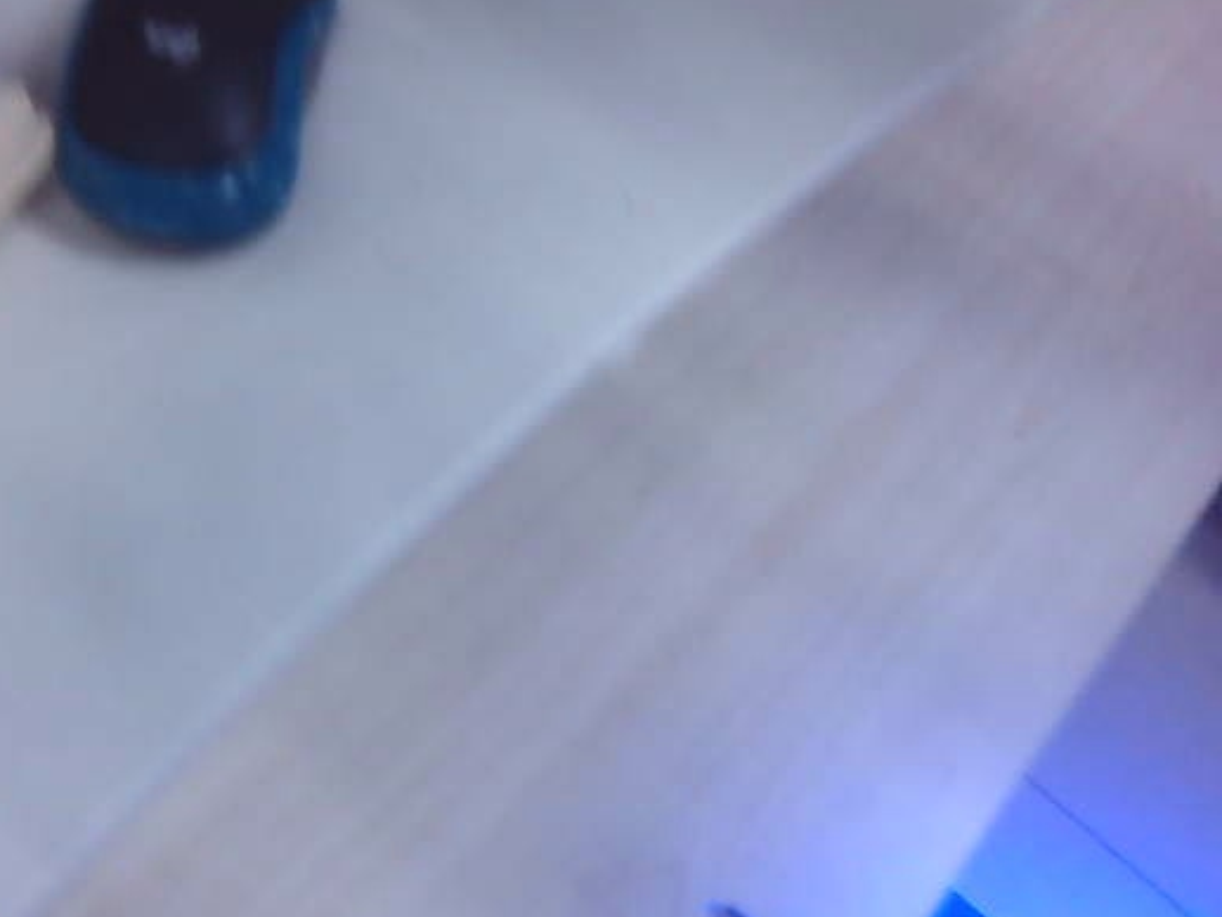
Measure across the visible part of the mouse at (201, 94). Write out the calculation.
Actual size ~ 5.2 cm
Edges: (66, 63), (304, 119)
Size in the image = sqrt((304 - 66)**2 + (119 - 63)**2) = 244 px
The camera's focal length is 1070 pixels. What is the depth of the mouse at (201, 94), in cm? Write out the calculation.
Distance from the camera = focal length * actual size / size in the image = 1070 * 5.2 / 244 = 22.8 cm
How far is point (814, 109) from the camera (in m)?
0.299
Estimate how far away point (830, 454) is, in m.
0.324
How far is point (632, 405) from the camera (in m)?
0.322
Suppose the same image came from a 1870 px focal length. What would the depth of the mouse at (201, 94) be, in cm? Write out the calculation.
Distance from the camera = focal length * actual size / size in the image = 1870 * 5.2 / 244 = 39.9 cm
